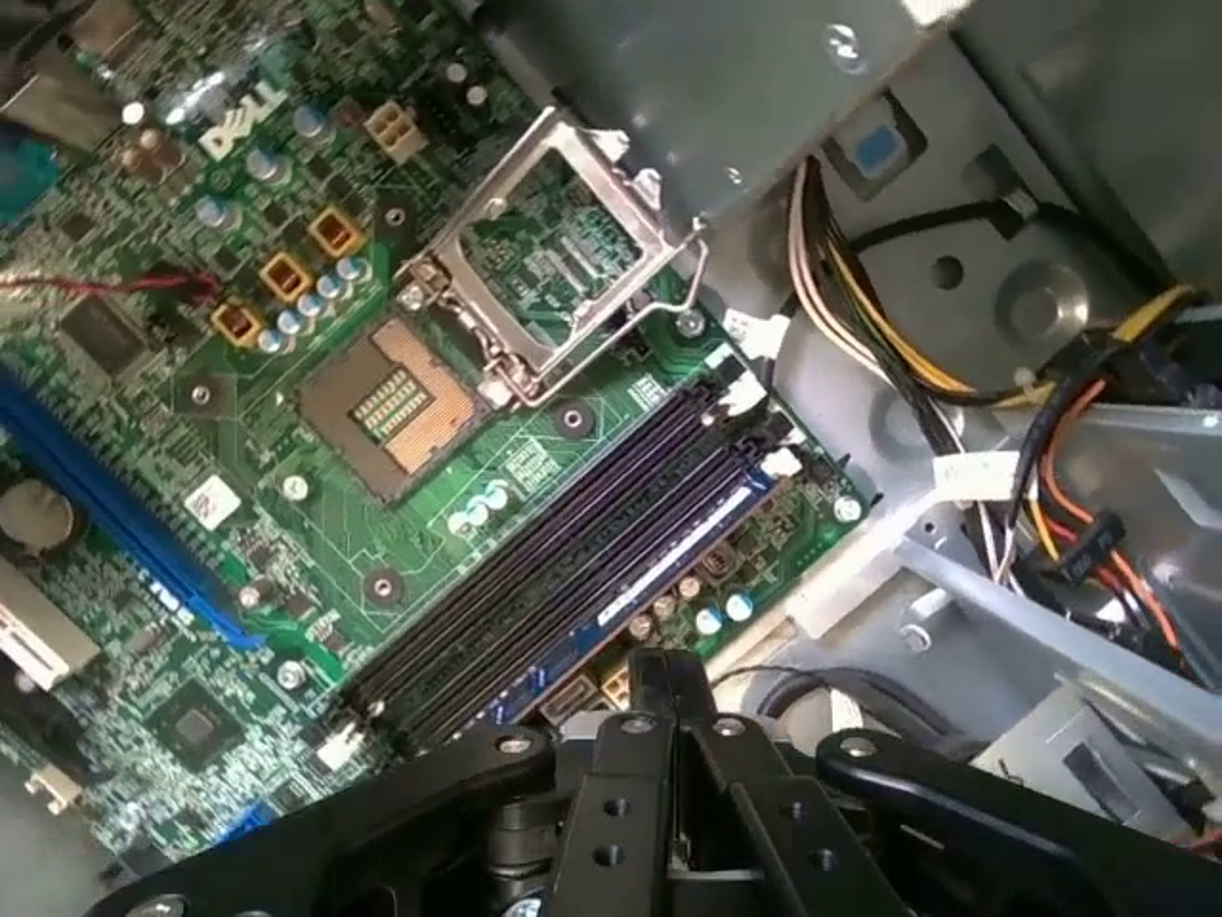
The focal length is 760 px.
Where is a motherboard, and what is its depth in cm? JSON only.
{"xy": [337, 511], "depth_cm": 21.8}
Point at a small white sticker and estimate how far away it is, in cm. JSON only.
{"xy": [214, 501], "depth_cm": 21.6}
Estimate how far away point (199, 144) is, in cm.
20.3
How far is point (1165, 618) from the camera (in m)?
0.216
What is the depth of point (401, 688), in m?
0.220
